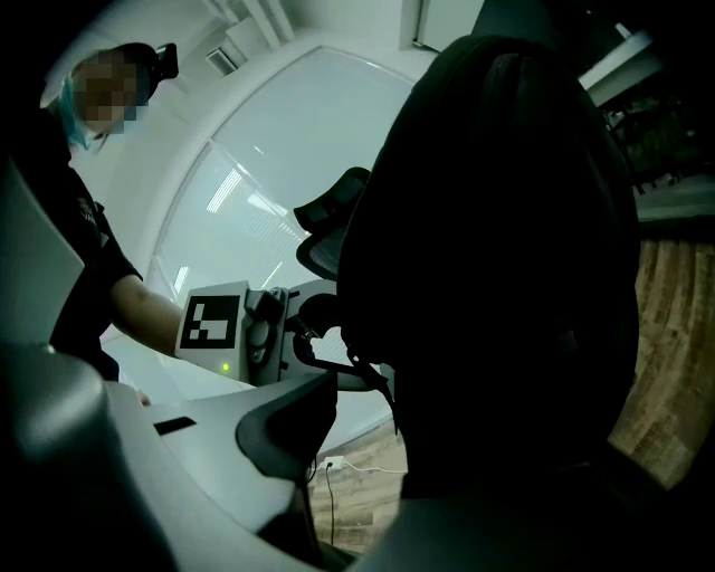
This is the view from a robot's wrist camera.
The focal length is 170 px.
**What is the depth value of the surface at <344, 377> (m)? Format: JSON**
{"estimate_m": 0.146}

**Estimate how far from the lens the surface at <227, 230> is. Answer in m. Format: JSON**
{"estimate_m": 0.945}

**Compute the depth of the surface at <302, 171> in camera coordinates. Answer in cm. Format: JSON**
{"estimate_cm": 83.3}

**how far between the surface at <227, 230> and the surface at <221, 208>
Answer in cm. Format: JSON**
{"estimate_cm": 18.5}

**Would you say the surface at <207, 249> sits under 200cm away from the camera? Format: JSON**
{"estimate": true}

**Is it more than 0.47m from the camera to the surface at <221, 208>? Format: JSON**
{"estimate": true}

